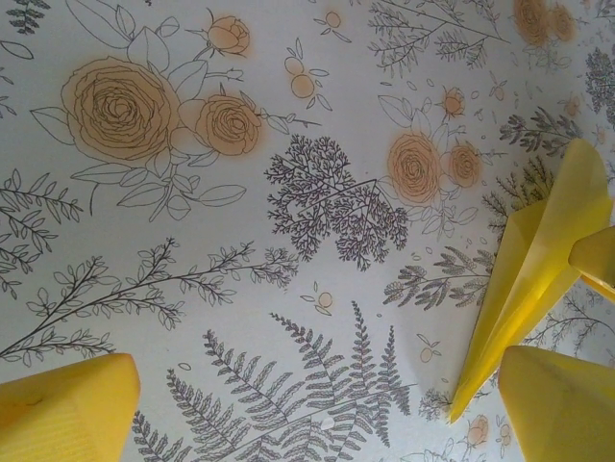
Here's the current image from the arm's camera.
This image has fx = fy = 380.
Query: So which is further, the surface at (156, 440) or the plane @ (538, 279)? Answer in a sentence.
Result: Ranking the surface at (156, 440) and the plane @ (538, 279) by depth, the farther comes out as the plane @ (538, 279).
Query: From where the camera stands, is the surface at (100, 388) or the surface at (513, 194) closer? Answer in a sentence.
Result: Between the surface at (513, 194) and the surface at (100, 388), the nearer to the camera turns out to be the surface at (100, 388).
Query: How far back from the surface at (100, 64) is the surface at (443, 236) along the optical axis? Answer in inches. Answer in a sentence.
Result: Along the depth axis, the surface at (443, 236) lies beyond the surface at (100, 64) by 3.2 in.
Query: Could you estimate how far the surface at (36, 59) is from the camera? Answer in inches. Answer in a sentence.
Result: The surface at (36, 59) is at a depth of 5.1 in.
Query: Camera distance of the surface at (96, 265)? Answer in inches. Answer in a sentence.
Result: The surface at (96, 265) has a depth from the camera of 5.3 in.
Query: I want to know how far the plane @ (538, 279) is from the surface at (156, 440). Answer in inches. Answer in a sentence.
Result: A string stretched from the plane @ (538, 279) to the surface at (156, 440) would measure 9.2 in.
